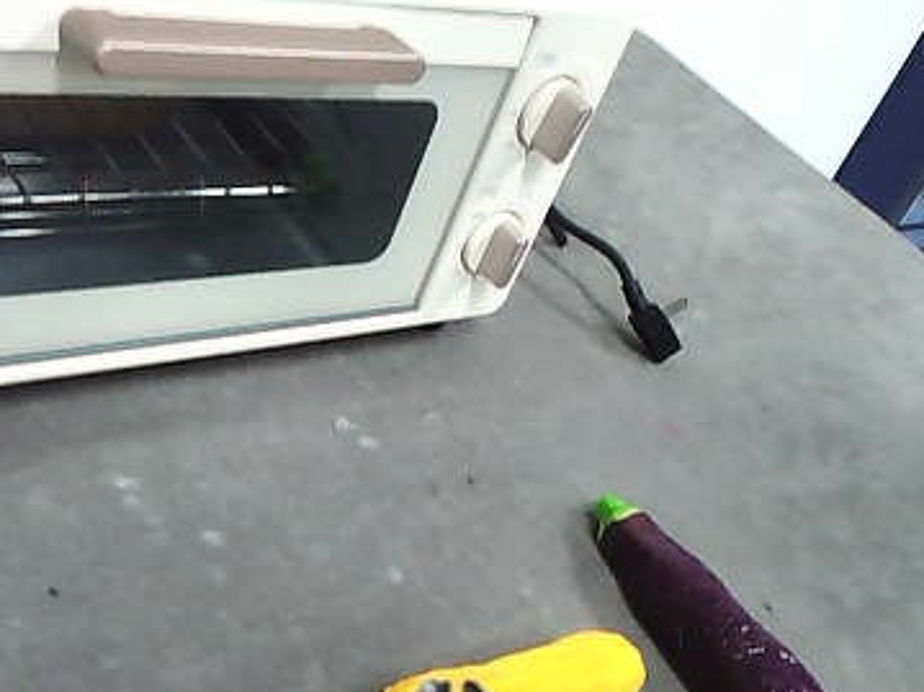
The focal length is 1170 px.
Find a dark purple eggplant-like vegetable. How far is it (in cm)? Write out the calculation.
Location: (745, 677)
Endpoints: (673, 666), (741, 607)
Span in the image = √((741 - 673)² + (666 - 607)²) = 90 px
Actual span ≈ 4.1 cm
Depth = focal length × actual span / span in the image = 1170 × 4.1 / 90 = 53.3 cm
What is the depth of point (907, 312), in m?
0.931
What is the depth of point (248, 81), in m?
0.443
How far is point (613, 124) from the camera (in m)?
1.001
